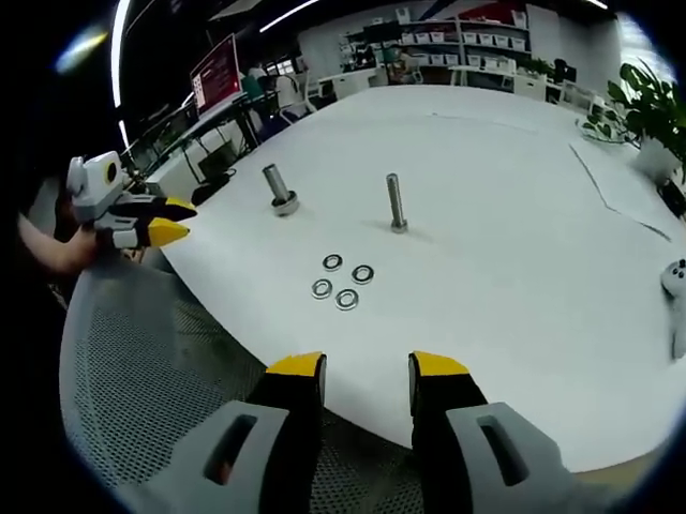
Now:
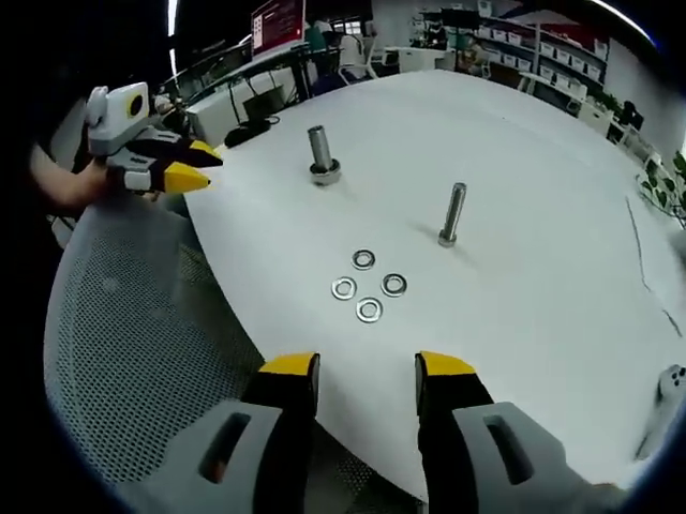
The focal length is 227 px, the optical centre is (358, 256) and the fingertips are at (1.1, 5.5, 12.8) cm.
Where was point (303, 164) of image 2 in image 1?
[265, 201]
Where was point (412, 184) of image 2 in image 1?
[361, 193]
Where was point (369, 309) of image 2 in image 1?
[346, 299]
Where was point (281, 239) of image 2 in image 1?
[259, 266]
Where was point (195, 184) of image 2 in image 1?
[176, 235]
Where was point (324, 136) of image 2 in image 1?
[277, 172]
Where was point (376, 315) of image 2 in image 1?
[353, 302]
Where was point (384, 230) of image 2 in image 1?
[344, 235]
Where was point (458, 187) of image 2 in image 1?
[390, 178]
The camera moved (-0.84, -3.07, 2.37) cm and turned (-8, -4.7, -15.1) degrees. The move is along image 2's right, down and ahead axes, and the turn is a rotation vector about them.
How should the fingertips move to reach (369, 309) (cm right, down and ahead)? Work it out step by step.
Match in image 1: (346, 299)
Lens distortion: small
Corrected for the turn = (346, 299) rotated by (8, 4.7, 15.1) degrees = (358, 265)
Disparity in y = 265 − 309 = -44 px
Pixels from centre = 265 − 256 = 9 px
Depth = (focal length × move down − pixels from centre × move ahead) / disparity = (227 × (-3.07) − 9 × 2.37) / (-44) = (-696.89 − 21.33) / (-44) = -718.22 / (-44) = 16.3 cm
Right of the camera = (x − centre x) × depth / focal length = (369 − 358) × 16.3 / 227 = 0.8 cm
Down from the camera = (y − centre y) × depth / focal length = (309 − 256) × 16.3 / 227 = 3.8 cm
From the fingertips = (right, down, depth) − fingertips = (0.8, 3.8, 16.3) − (1.1, 5.5, 12.8) = (-0.3, -1.7, 3.5) cm
If I closed now, would that point be between the fingertips? no
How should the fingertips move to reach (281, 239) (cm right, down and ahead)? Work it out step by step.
Match in image 1: (259, 266)
Lens distortion: small
Corrected for the turn = (259, 266) rotated by (8, 4.7, 15.1) degrees = (284, 211)
Disparity in y = 211 − 239 = -28 px
Pixels from centre = 211 − 256 = -45 px
Depth = (focal length × move down − pixels from centre × move ahead) / disparity = (227 × (-3.07) − (-45) × 2.37) / (-28) = (-696.89 − (-106.65)) / (-28) = -590.24 / (-28) = 21.1 cm
Right of the camera ≈ -7.5 cm
Down from the camera ≈ -1.6 cm
From the fingertips = (right, down, depth) − fingertips = (-7.5, -1.6, 21.1) − (1.1, 5.5, 12.8) = (-8.6, -7.1, 8.3) cm
If I closed now, would that point be between the fingertips? no
